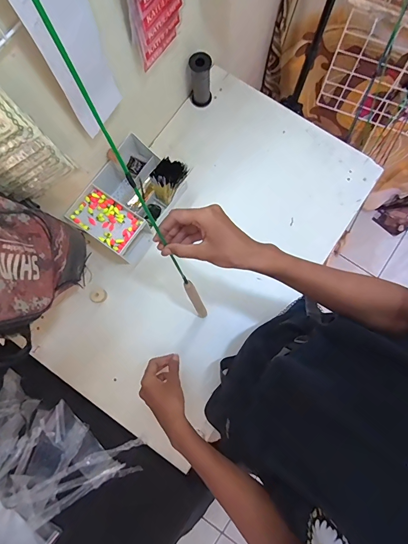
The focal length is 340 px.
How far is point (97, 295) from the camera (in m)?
0.745
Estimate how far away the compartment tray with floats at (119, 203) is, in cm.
74.4
